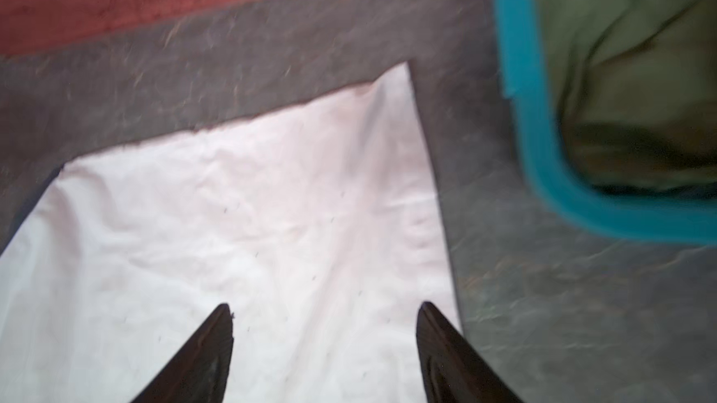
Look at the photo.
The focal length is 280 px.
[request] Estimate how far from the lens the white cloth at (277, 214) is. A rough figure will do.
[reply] 267 millimetres
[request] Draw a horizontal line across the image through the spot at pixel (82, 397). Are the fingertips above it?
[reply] yes
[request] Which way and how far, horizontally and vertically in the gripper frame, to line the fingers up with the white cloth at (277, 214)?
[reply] left by 39 millimetres / down by 74 millimetres
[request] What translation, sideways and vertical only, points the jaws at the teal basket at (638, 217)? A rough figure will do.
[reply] right by 127 millimetres / up by 21 millimetres
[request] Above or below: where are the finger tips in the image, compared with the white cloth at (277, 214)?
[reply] below
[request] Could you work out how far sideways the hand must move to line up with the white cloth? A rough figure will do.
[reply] left by 39 millimetres
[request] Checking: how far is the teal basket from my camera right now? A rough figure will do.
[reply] 109 millimetres
